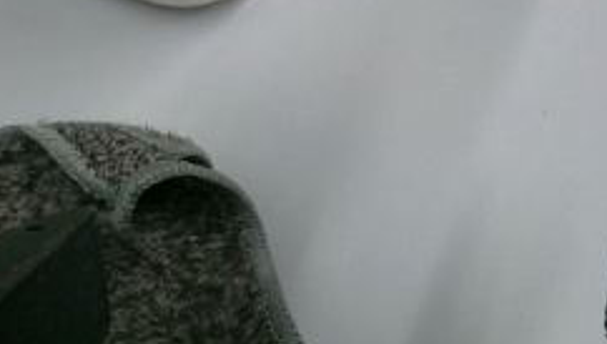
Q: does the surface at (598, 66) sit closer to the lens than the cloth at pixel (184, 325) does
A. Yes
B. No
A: B
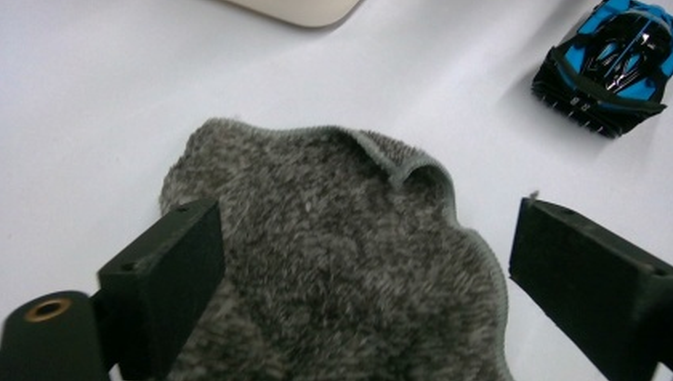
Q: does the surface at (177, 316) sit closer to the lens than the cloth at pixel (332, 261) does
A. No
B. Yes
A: B
